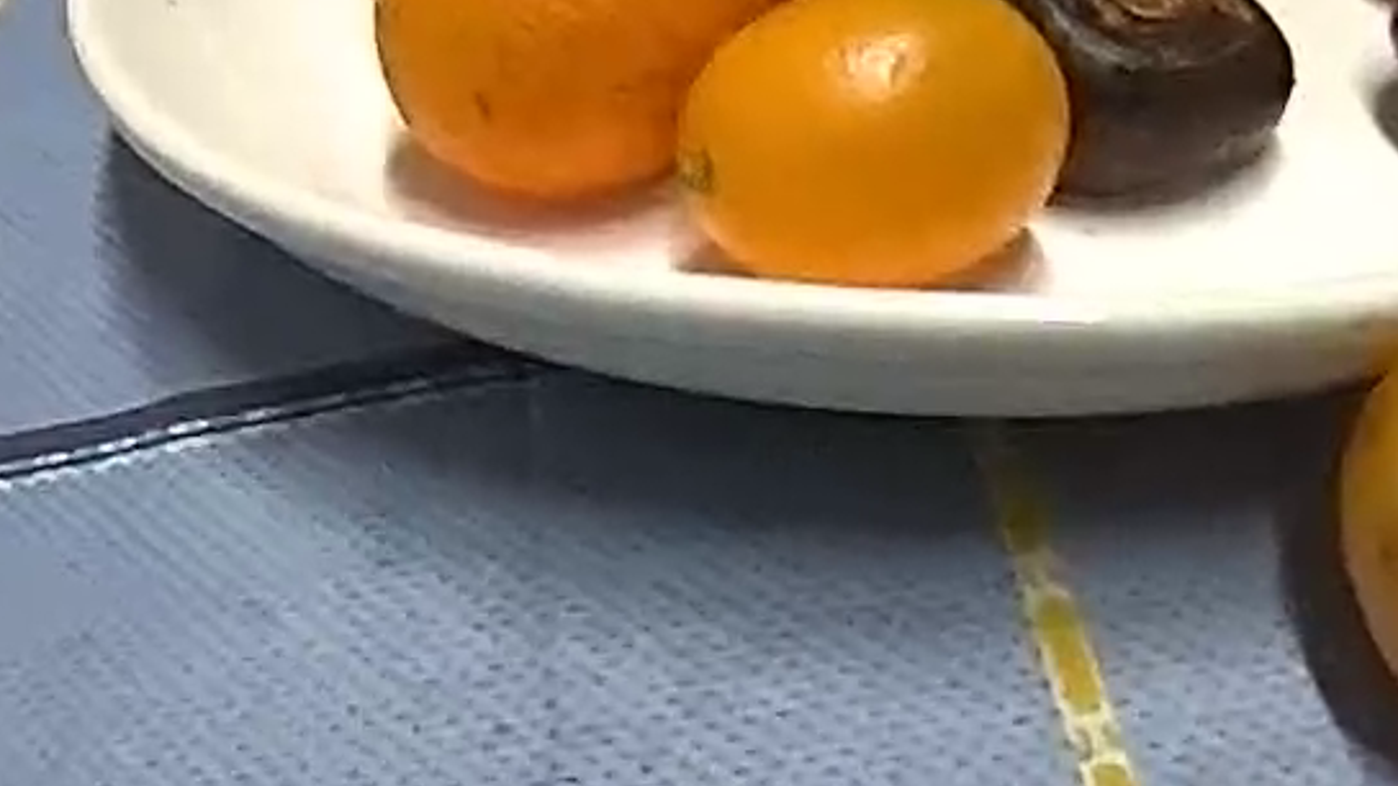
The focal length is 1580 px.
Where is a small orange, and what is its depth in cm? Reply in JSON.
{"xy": [882, 132], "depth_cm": 15.2}
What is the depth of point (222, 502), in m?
0.165
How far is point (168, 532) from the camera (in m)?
0.162
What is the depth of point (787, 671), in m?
0.152
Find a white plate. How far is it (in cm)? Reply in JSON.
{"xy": [224, 26], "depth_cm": 20.0}
